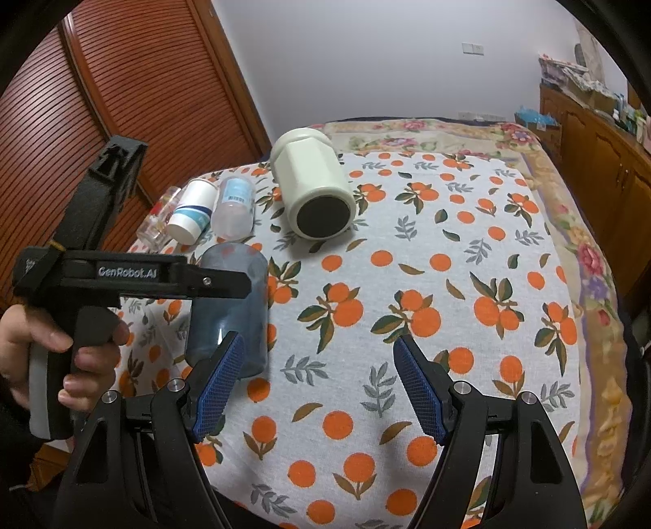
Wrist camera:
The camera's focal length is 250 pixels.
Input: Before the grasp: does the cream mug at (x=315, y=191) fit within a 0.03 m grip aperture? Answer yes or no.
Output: No.
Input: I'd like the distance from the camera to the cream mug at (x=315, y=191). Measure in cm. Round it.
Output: 22 cm.
